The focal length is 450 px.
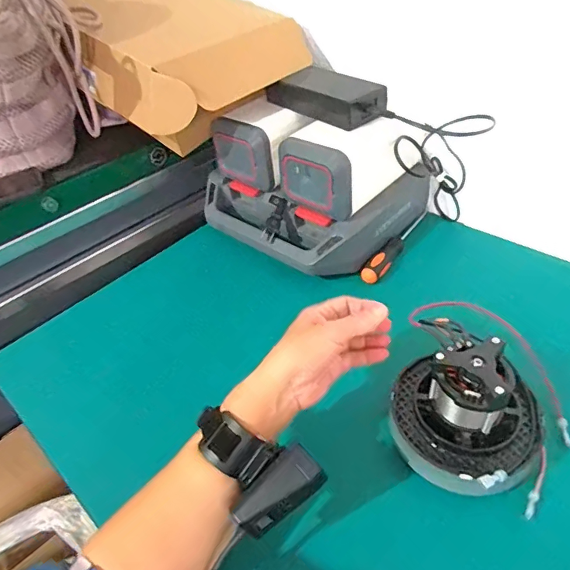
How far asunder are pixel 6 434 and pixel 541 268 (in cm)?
82.1

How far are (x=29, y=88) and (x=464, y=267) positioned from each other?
0.602 metres

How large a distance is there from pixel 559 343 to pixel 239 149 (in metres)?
0.479

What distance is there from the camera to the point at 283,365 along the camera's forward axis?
0.367 m

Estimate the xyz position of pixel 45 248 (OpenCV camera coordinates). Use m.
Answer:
(-0.345, -0.053, 0.655)

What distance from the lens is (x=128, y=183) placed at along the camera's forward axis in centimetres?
70.2

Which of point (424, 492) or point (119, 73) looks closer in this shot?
point (424, 492)

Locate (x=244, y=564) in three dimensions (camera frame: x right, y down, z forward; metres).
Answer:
(-0.033, 0.226, 0.367)

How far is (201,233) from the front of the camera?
69.4 cm

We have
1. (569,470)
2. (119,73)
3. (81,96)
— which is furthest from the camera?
(81,96)

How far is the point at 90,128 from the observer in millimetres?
661

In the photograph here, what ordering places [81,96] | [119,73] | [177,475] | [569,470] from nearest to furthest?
[177,475]
[569,470]
[119,73]
[81,96]

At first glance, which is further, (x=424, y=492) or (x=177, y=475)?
(x=424, y=492)

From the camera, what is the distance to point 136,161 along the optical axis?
2.254 ft

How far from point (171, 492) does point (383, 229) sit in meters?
0.423

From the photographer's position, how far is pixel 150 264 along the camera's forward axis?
2.211 ft

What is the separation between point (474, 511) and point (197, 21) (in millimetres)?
778

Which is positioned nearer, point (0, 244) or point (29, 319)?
point (0, 244)

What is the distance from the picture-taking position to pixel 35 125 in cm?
59.4

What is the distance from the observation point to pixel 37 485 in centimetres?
78.4

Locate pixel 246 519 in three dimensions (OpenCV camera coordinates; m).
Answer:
(-0.027, 0.167, 0.323)

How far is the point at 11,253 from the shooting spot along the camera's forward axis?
62.1cm

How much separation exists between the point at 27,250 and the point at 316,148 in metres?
0.424
